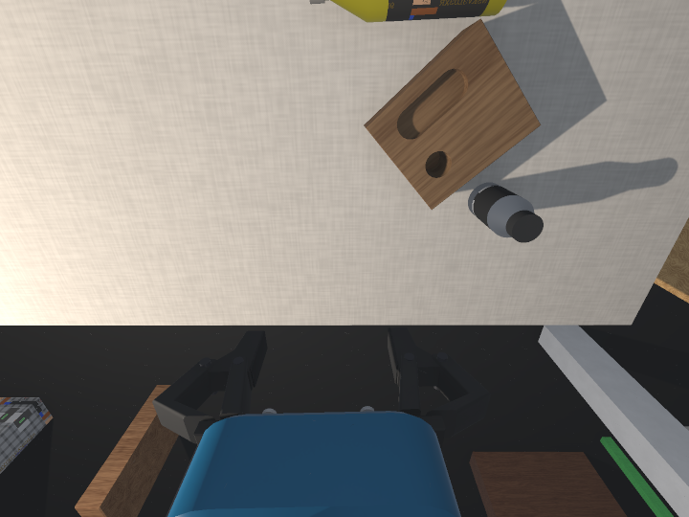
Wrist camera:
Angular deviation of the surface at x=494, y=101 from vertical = 90 degrees
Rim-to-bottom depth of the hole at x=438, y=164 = 0.05 metres
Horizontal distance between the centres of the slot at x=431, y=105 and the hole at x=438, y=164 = 0.06 metres
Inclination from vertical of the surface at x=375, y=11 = 29 degrees
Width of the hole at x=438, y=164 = 0.03 metres
